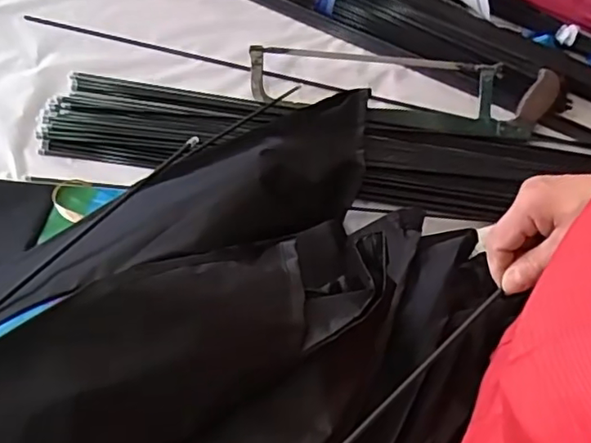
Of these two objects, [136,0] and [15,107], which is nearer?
[15,107]

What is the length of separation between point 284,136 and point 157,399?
43.2 cm

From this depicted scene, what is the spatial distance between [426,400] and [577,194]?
22.4cm

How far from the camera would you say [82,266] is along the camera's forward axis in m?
0.490

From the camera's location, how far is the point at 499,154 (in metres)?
0.843

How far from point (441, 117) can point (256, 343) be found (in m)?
0.550

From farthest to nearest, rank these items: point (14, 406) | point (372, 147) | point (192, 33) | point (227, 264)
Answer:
1. point (192, 33)
2. point (372, 147)
3. point (227, 264)
4. point (14, 406)

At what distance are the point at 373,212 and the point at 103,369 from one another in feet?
1.471

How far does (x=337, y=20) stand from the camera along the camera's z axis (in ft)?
3.168

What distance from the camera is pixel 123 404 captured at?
42.8cm

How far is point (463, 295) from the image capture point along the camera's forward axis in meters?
0.648

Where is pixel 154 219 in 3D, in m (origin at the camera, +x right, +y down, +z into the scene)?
(-0.133, -0.002, 0.545)

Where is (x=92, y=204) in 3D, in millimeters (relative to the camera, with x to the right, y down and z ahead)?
(-220, -18, 628)

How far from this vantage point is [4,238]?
572 mm

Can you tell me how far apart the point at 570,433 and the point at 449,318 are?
1.059ft

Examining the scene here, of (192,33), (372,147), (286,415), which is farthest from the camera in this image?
(192,33)

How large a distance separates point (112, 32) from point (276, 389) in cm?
69.1

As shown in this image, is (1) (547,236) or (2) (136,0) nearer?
(1) (547,236)

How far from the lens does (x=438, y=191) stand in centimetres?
79.4

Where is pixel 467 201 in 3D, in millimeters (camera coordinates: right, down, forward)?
(231, -27, 785)

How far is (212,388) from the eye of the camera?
1.472 feet

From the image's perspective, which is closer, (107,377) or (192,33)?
(107,377)

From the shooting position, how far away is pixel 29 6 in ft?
3.122
